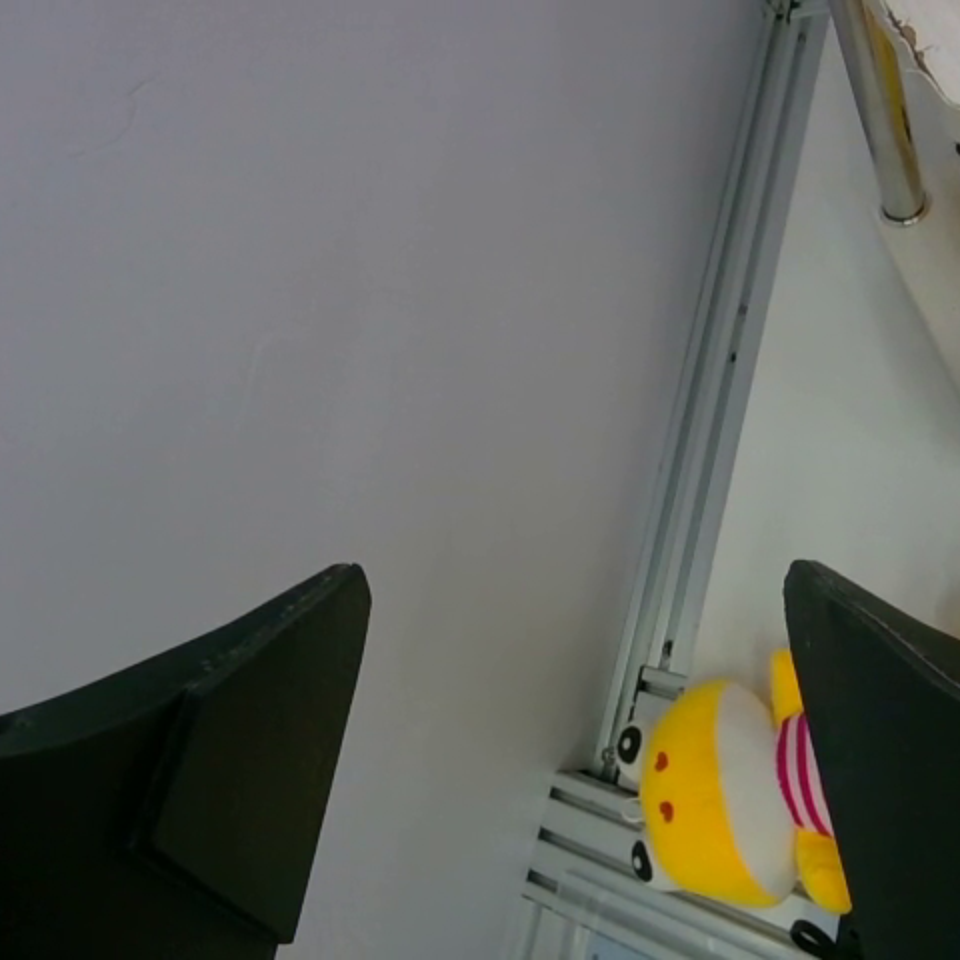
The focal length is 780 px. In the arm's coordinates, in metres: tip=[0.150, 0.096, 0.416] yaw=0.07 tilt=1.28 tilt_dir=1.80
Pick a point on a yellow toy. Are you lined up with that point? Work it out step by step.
Yellow toy: pixel (725, 771)
Where the gripper would land, going straight down: (892, 721)
Gap right in the picture ≈ -0.082 m
Gap up in the picture ≈ -0.028 m
Picture right, in the arm's axes = (cos(yaw), sin(yaw)) = (cos(0.07), sin(0.07)) = (0.998, 0.070)
Picture up, in the arm's axes = (-sin(yaw), cos(yaw)) = (-0.070, 0.998)
Move = gap right · picture right + gap up · picture up = -0.082 · (0.998, 0.070) + (-0.028) · (-0.070, 0.998) = (-0.080, -0.034) m
Goal = tip + move = (0.150, 0.096) + (-0.080, -0.034) = (0.070, 0.062) m
Length of the move = √((-0.080)² + (-0.034)²) = 0.087 m
Lined up (within 0.02 m)? 0.087 ≥ 0.02, so no
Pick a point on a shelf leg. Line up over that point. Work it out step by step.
Shelf leg: pixel (867, 49)
Where the gripper would land, going straight down: (892, 721)
Gap right in the picture ≈ 0.062 m (as if seen from straight overhead; perspective puts the point's pixel left of the landing spot)
Gap up in the picture ≈ 0.298 m
Picture right, in the arm's axes = (cos(yaw), sin(yaw)) = (cos(0.07), sin(0.07)) = (0.998, 0.070)
Picture up, in the arm's axes = (-sin(yaw), cos(yaw)) = (-0.070, 0.998)
Move = gap right · picture right + gap up · picture up = 0.062 · (0.998, 0.070) + 0.298 · (-0.070, 0.998) = (0.041, 0.302) m
Goal = tip + move = (0.150, 0.096) + (0.041, 0.302) = (0.191, 0.398) m
Length of the move = √(0.041² + 0.302²) = 0.305 m
Lined up before moving (within 0.02 m)? 0.305 ≥ 0.02, so no
